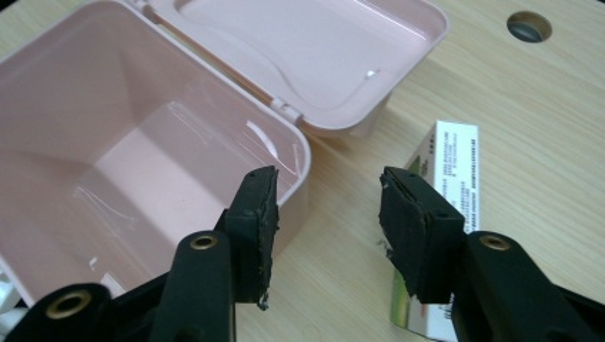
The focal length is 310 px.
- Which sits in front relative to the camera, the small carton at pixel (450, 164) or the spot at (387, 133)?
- the small carton at pixel (450, 164)
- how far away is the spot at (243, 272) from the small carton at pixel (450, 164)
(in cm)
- 17.4 centimeters
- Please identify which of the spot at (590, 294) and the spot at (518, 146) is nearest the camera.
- the spot at (590, 294)
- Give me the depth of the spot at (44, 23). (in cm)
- 39.7 centimeters
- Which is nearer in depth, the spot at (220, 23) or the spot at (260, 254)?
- the spot at (260, 254)
